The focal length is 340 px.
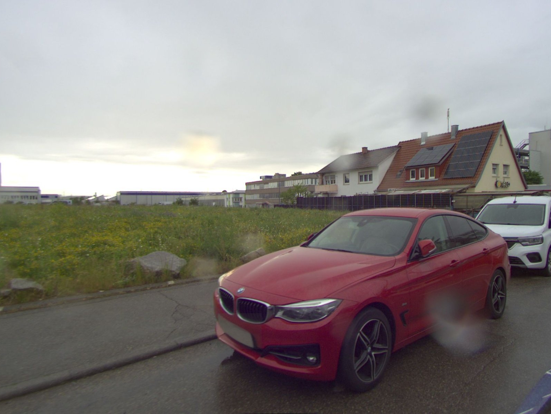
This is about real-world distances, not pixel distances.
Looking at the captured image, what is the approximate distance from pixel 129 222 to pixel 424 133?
3402 cm

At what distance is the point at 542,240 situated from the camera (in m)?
7.27

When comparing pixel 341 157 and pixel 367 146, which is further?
pixel 341 157

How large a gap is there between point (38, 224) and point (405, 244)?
50.6 ft

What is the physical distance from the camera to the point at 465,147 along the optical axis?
33.0 metres

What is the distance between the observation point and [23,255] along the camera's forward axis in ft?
24.9

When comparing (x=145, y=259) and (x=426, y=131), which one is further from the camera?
(x=426, y=131)

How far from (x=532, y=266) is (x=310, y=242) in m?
5.80

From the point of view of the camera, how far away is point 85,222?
14448 mm

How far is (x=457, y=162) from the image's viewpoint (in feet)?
107

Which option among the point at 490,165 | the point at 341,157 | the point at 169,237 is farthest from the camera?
the point at 341,157

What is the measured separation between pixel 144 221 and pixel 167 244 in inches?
287

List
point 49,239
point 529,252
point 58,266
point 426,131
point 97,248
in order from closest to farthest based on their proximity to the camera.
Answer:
point 58,266
point 529,252
point 97,248
point 49,239
point 426,131

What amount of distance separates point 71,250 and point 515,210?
11.5 m

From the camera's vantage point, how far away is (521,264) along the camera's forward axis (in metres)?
7.28

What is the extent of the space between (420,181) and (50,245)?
34.4 meters

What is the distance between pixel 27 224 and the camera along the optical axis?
1368cm

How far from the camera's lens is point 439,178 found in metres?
33.3

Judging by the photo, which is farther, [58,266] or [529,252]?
[529,252]

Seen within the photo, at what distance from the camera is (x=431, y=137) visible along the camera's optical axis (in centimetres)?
3804

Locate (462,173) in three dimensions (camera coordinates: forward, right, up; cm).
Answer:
(3128, 1735, 297)

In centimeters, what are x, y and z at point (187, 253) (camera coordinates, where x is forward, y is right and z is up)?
(775, -196, -100)

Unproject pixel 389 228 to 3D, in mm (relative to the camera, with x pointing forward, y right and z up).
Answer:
(5032, 1690, -310)
